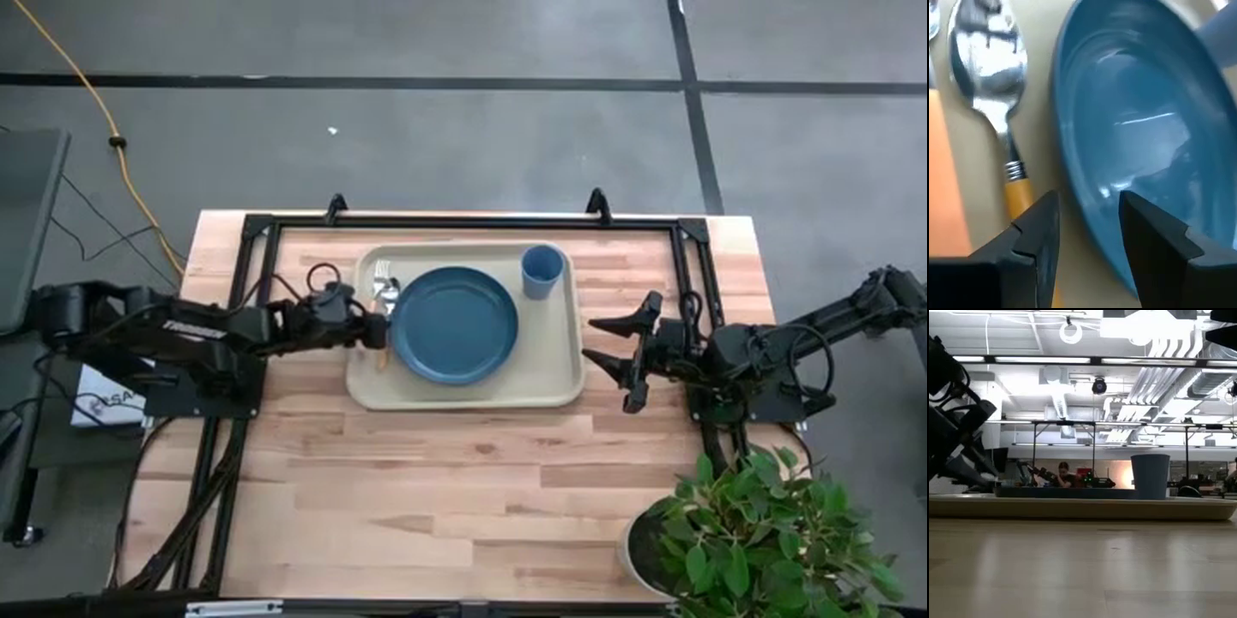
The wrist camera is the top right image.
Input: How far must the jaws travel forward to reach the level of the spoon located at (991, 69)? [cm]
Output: 5.8 cm
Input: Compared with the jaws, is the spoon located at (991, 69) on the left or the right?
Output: left
